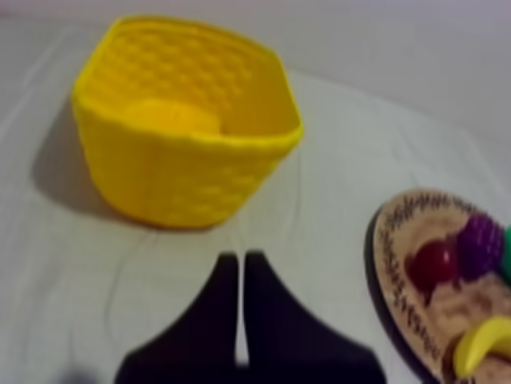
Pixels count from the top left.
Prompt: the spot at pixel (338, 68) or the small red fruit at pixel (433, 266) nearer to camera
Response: small red fruit at pixel (433, 266)

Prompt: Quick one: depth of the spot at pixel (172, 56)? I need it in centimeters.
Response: 44.1

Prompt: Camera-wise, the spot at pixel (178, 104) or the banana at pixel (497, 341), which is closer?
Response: banana at pixel (497, 341)

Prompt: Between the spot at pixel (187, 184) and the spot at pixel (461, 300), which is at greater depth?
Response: spot at pixel (461, 300)

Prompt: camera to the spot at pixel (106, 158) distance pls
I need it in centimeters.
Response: 28.8

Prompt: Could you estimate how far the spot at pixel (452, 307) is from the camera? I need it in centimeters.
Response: 38.6

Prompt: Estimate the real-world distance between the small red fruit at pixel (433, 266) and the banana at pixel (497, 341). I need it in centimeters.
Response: 10.7

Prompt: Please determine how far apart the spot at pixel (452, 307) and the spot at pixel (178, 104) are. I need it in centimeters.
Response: 40.5

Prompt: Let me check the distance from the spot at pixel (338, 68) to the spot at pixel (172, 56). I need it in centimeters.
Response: 36.8

